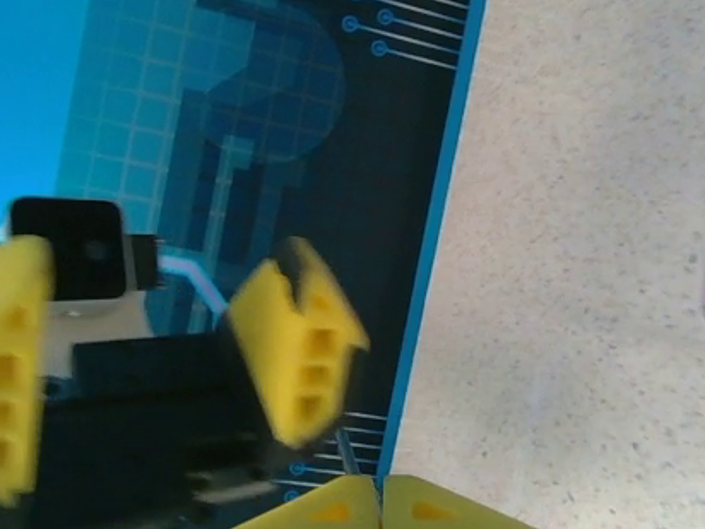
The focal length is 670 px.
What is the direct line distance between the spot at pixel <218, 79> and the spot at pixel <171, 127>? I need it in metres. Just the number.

0.073

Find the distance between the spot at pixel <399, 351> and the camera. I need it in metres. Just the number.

0.812

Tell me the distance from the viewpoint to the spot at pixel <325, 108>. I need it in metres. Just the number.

0.770

